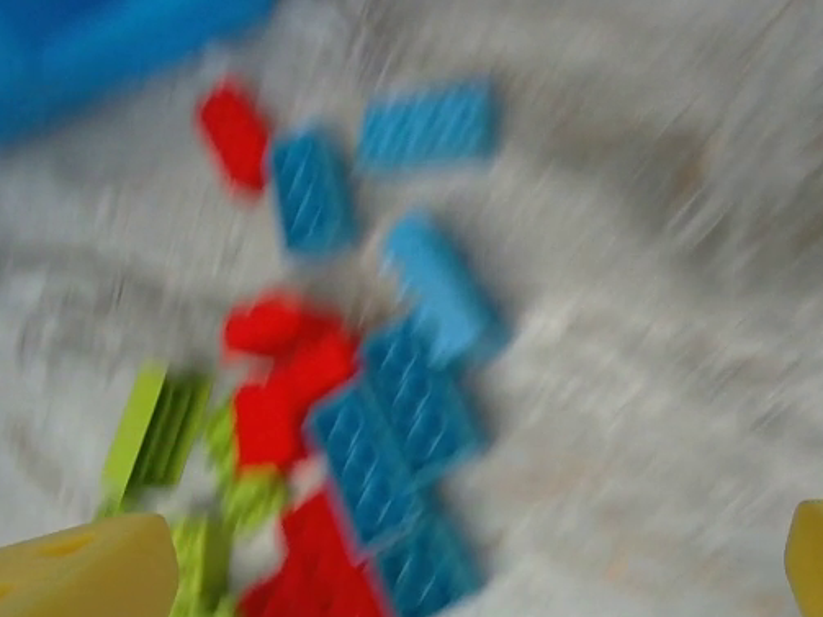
Up or down, going by the wrist camera, to point the end effector at the blue brick near (436, 126)?
=> Up.
How much do the fingers need to go left or right to get in line with the blue brick near (436, 126) in cm?
=> Left: 1.7 centimetres.
whats the distance gripper tips -> the lime green brick near (254, 495)
[cm]
=> 23.5 centimetres.
